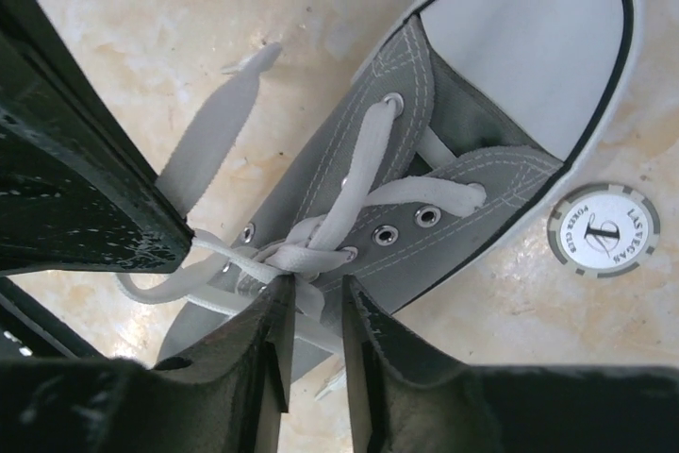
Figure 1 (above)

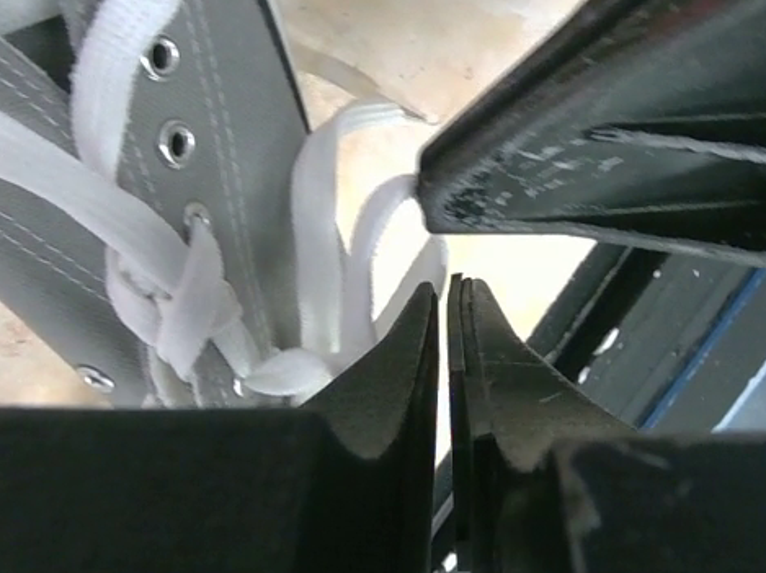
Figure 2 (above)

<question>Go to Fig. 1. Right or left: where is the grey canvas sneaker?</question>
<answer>right</answer>
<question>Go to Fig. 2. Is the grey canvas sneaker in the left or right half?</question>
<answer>left</answer>
